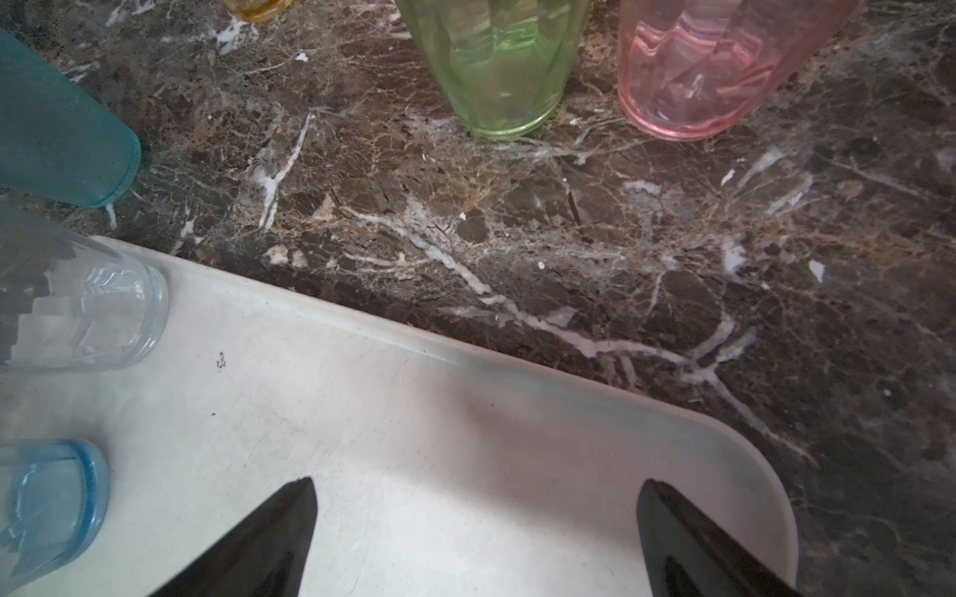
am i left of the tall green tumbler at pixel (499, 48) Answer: yes
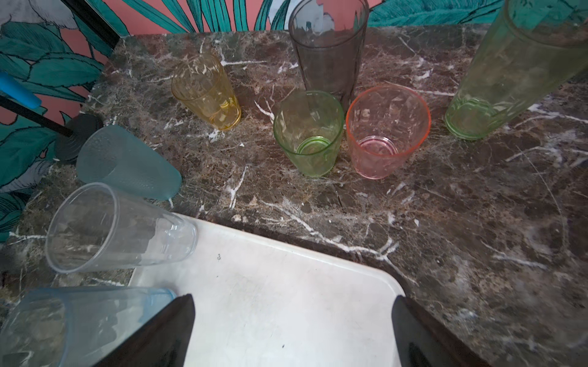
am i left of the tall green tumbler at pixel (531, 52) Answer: yes
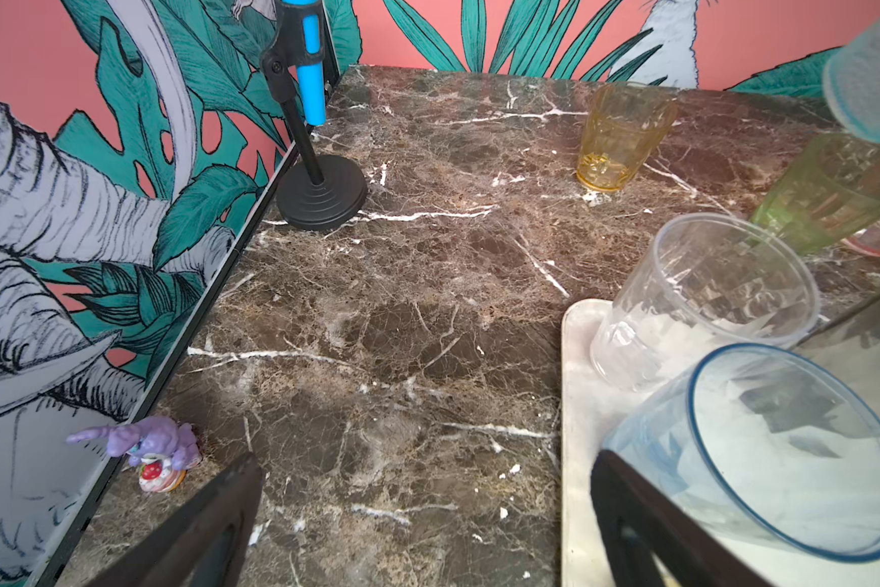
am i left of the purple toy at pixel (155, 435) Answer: no
